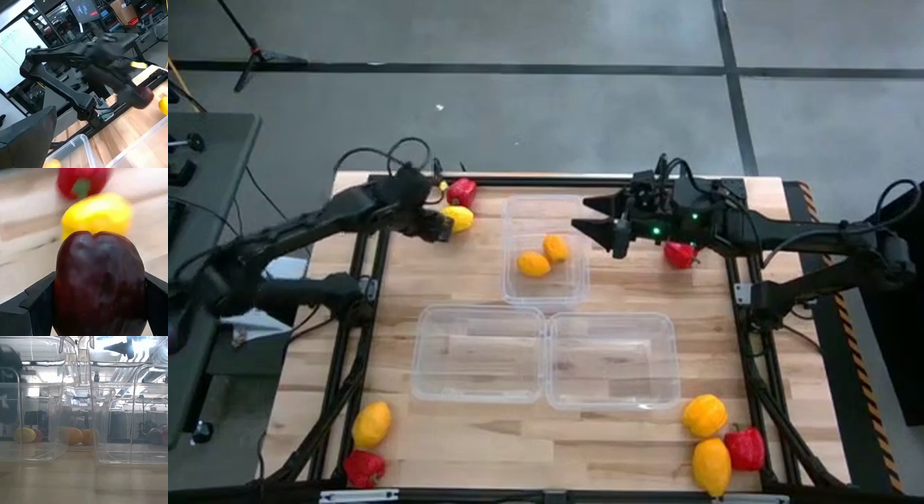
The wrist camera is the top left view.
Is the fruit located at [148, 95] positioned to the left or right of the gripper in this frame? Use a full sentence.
To bring the tool in line with the fruit located at [148, 95], nudge it right.
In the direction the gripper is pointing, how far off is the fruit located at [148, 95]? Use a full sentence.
The fingertips would draw even with the fruit located at [148, 95] after a forward move of 13.5 inches.
